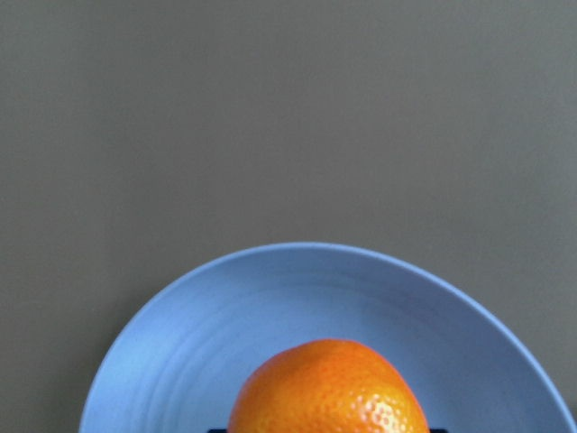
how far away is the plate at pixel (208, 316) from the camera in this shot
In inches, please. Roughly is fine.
8
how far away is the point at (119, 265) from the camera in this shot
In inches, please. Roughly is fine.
10
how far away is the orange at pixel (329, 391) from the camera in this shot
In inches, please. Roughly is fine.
5
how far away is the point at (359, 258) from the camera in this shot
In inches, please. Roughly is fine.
8
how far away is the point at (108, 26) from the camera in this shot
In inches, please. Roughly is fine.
10
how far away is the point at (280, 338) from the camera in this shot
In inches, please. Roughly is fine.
8
